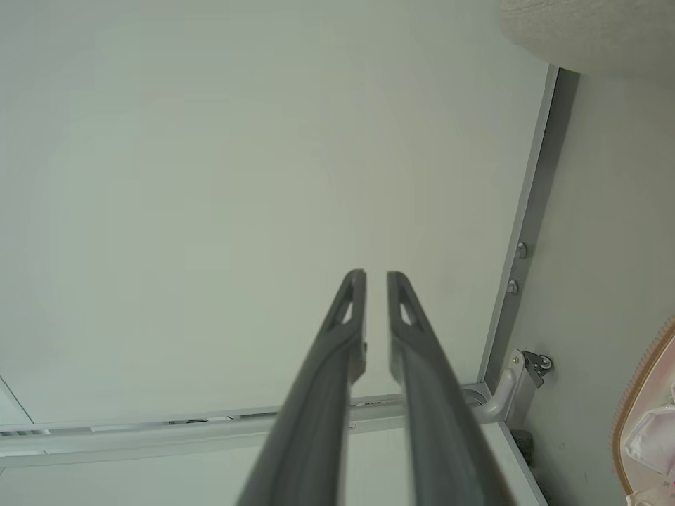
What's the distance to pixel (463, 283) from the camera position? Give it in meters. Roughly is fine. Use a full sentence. Along the camera's viewing axis, pixel (463, 283) is 0.78 m out.
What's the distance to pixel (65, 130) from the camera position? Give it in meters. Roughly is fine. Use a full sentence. Along the camera's viewing axis, pixel (65, 130) is 0.59 m out.
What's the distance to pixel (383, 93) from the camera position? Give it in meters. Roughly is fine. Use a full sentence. Along the camera's viewing axis, pixel (383, 93) is 0.59 m out.
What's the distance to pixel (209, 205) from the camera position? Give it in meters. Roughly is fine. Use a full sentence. Along the camera's viewing axis, pixel (209, 205) is 0.67 m out.
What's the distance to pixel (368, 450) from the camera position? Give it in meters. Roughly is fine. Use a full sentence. Along the camera's viewing axis, pixel (368, 450) is 0.76 m out.
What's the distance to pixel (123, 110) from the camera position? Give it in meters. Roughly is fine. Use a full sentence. Along the camera's viewing axis, pixel (123, 110) is 0.59 m out.
